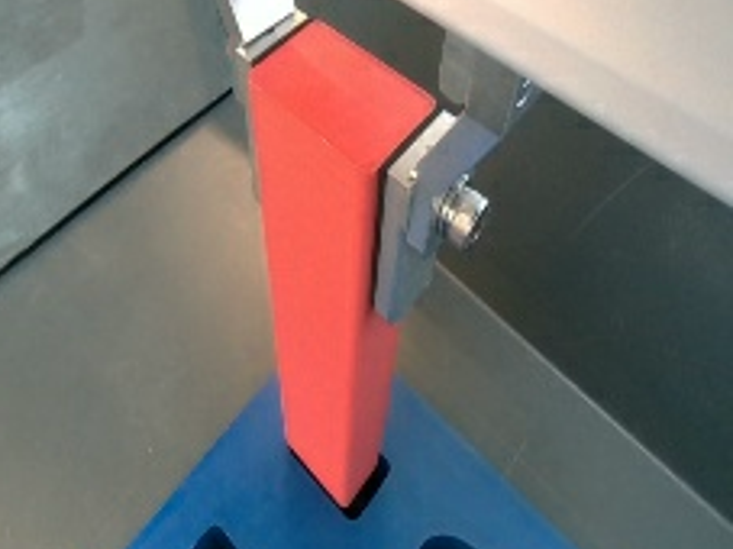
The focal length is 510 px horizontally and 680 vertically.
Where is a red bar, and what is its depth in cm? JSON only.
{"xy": [327, 114], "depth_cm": 11.2}
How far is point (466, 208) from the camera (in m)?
0.10
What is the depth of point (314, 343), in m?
0.16
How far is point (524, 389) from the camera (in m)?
0.30
